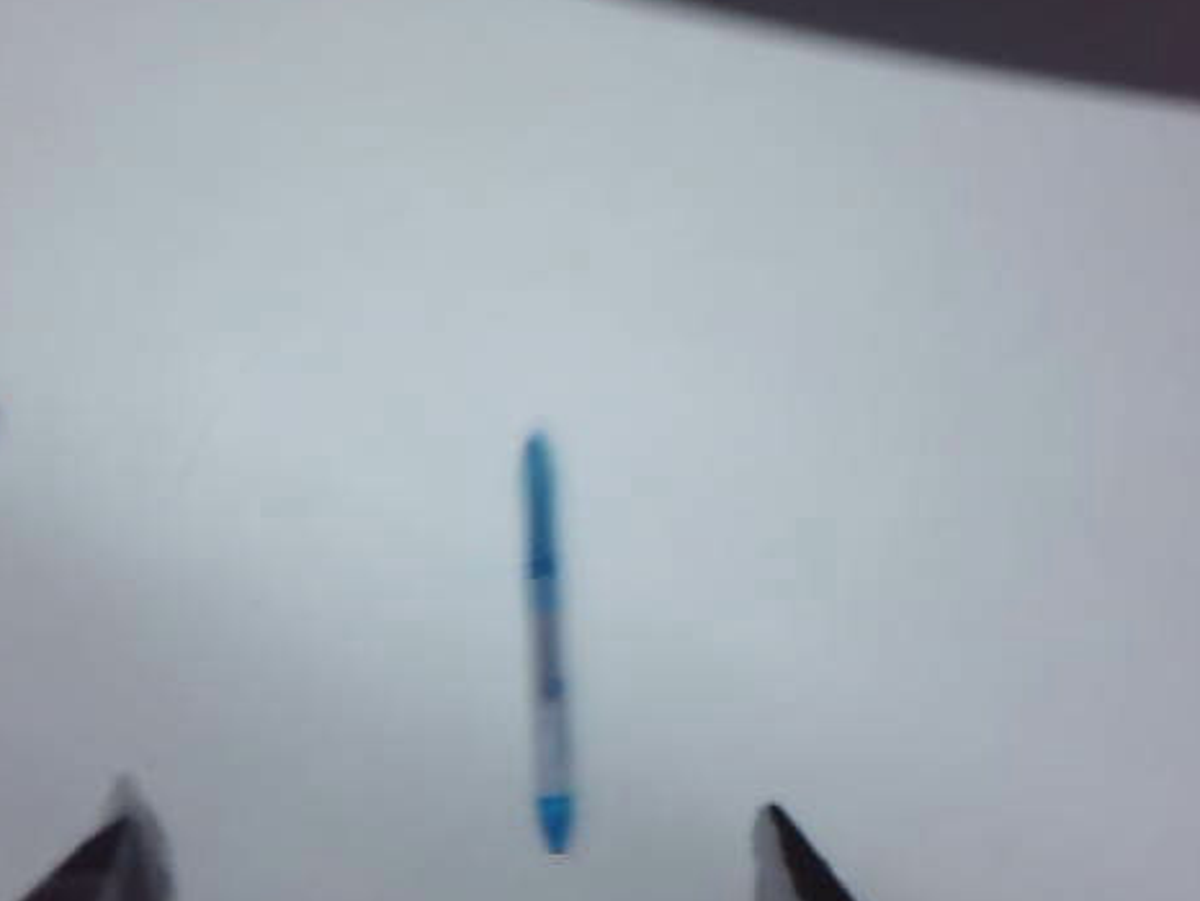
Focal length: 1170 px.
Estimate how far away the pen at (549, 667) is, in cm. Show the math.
True size ≈ 13.5 cm
Edges: (539, 433), (557, 852)
Size in the image = sqrt((557 - 539)^2 + (852 - 433)^2) = 419 px
Distance from the camera = focal length * true size / size in the image = 1170 * 13.5 / 419 = 37.7 cm
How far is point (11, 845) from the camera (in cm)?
39.2
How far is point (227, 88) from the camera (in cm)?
46.4
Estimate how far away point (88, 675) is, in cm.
40.5
